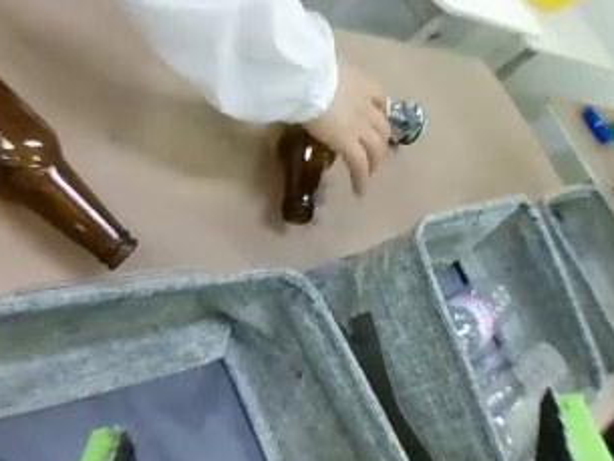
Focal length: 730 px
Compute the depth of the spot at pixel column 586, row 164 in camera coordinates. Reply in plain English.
About 1945 millimetres from the camera.
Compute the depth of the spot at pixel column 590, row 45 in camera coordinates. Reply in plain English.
About 2462 millimetres from the camera.
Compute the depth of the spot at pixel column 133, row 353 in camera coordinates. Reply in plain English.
About 436 millimetres from the camera.
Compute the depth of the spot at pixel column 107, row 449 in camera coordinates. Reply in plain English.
About 127 millimetres from the camera.
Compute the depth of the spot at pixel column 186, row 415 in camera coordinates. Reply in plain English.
About 442 millimetres from the camera.
